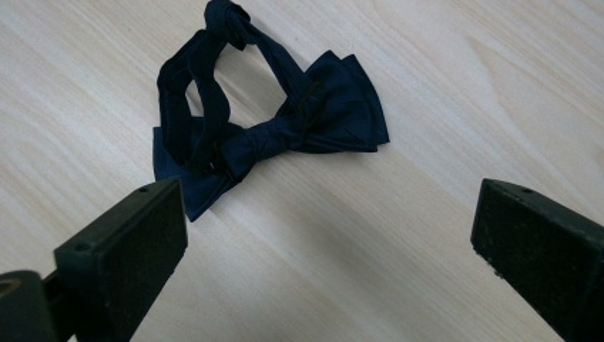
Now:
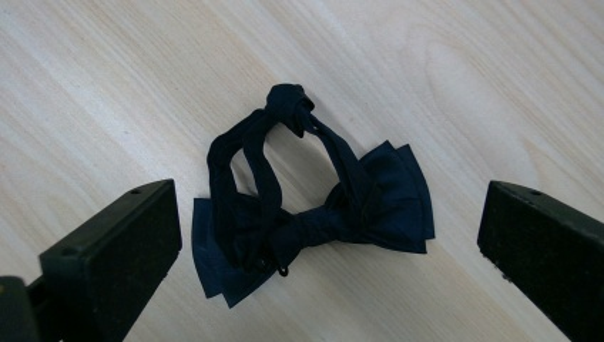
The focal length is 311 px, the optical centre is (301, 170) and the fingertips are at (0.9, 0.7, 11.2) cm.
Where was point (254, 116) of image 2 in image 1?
[197, 37]
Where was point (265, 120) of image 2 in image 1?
[208, 39]
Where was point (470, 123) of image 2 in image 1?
[414, 28]
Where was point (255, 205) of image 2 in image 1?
[204, 121]
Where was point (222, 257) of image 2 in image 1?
[182, 174]
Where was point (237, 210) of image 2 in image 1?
[191, 131]
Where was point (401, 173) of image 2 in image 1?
[346, 79]
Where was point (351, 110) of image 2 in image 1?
[295, 30]
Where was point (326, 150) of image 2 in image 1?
[265, 59]
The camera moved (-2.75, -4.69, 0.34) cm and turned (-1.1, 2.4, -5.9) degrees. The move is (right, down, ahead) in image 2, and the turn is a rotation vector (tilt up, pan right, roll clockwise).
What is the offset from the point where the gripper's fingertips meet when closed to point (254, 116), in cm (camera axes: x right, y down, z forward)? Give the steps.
In image 1: (197, 37)
Lens distortion: small
Corrected for the turn = (197, 37) rotated by (1.1, -2.4, 5.9) degrees = (196, 17)
Shift in y = 17 - 116 = -99 px
Pixels from centre = 17 - 170 = -153 px
Depth = (focal length × move down - pixels from centre × move ahead) / shift = (311 × (-4.69) - (-153) × 0.34) / (-99) = (-1458.59 - (-52.02)) / (-99) = -1406.57 / (-99) = 14.2 cm
Right of the camera = (x - centre x) × depth / focal length = (254 - 301) × 14.2 / 311 = -2.1 cm
Down from the camera = (y - centre y) × depth / focal length = (116 - 170) × 14.2 / 311 = -2.5 cm
Offset = (right, down, depth) - fingertips = (-2.1, -2.5, 14.2) - (0.9, 0.7, 11.2) = (-3.0, -3.2, 3.0) cm
Between the fingers? no
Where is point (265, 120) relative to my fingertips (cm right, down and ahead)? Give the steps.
In image 1: (208, 39)
Lens distortion: small
Corrected for the turn = (208, 39) rotated by (1.1, -2.4, 5.9) degrees = (207, 20)
Shift in y = 20 - 120 = -100 px
Pixels from centre = 20 - 170 = -150 px
Depth = (focal length × move down - pixels from centre × move ahead) / shift = (311 × (-4.69) - (-150) × 0.34) / (-100) = (-1458.59 - (-51)) / (-100) = -1407.59 / (-100) = 14.1 cm
Right of the camera = (x - centre x) × depth / focal length = (265 - 301) × 14.1 / 311 = -1.6 cm
Down from the camera = (y - centre y) × depth / focal length = (120 - 170) × 14.1 / 311 = -2.3 cm
Offset = (right, down, depth) - fingertips = (-1.6, -2.3, 14.1) - (0.9, 0.7, 11.2) = (-2.5, -3.0, 2.9) cm
Between the fingers? no
